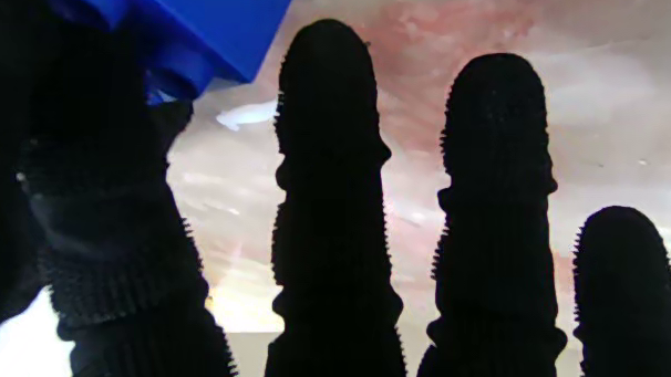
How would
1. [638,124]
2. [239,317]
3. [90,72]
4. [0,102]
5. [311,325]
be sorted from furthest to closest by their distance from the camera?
[239,317] → [638,124] → [311,325] → [90,72] → [0,102]

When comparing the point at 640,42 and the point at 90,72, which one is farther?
the point at 640,42

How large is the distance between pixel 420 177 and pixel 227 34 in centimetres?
12.9

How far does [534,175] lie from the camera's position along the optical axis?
11.1 centimetres

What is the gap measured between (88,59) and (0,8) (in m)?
0.024

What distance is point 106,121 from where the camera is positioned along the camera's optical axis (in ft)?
0.297

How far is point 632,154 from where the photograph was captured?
0.532 feet

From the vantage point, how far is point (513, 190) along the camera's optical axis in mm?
111

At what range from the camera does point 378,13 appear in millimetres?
132

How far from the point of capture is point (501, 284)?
110mm

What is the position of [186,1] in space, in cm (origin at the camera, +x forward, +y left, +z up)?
(8.9, 2.3, 2.8)

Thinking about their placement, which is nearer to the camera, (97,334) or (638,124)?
(97,334)

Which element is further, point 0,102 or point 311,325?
point 311,325

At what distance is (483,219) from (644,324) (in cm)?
4.1

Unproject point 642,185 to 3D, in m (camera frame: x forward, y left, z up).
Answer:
(0.177, -0.089, 0.001)

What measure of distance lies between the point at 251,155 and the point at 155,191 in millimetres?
136

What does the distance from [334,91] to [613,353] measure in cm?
7.6

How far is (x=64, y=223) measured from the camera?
0.093 meters

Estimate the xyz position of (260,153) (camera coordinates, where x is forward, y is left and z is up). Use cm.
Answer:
(23.4, 2.9, 1.4)

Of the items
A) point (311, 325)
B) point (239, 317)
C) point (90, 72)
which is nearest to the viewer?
point (90, 72)

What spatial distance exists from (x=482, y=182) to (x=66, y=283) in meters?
0.073

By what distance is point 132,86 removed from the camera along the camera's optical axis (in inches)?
3.67

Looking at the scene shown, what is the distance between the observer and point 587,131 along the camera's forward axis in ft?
0.514
